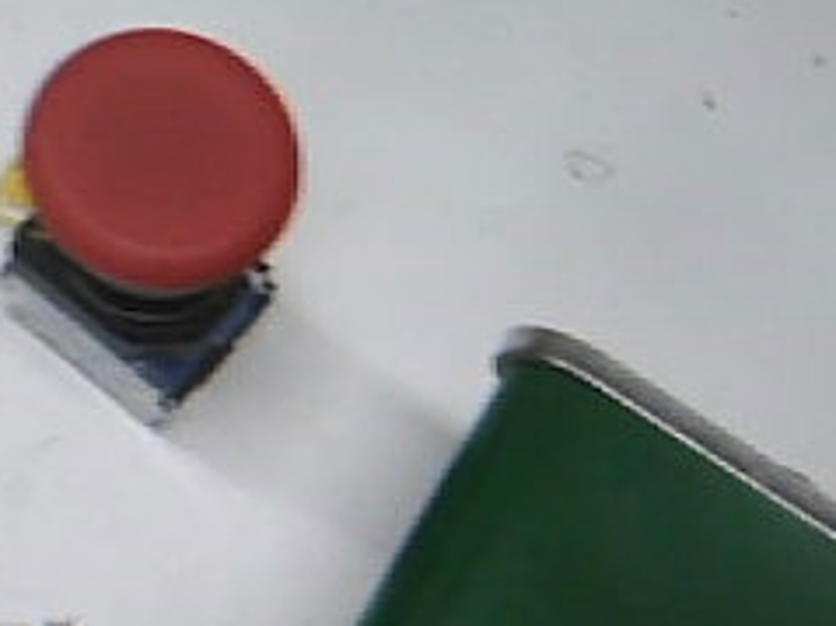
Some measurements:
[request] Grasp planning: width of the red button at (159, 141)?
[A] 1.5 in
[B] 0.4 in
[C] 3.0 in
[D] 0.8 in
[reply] A
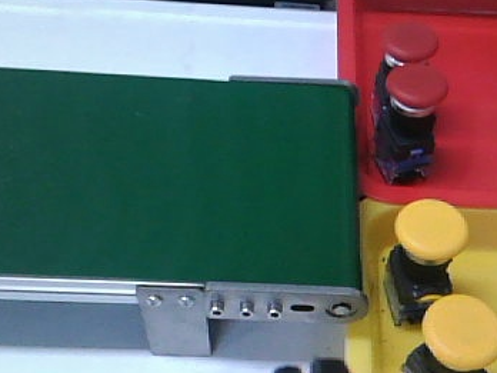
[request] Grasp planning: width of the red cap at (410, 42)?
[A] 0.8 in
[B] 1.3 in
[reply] B
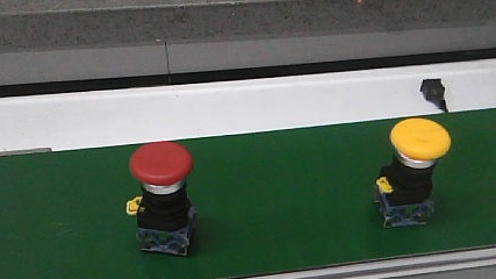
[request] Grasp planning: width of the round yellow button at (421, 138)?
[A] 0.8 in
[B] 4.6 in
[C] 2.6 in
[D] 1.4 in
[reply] D
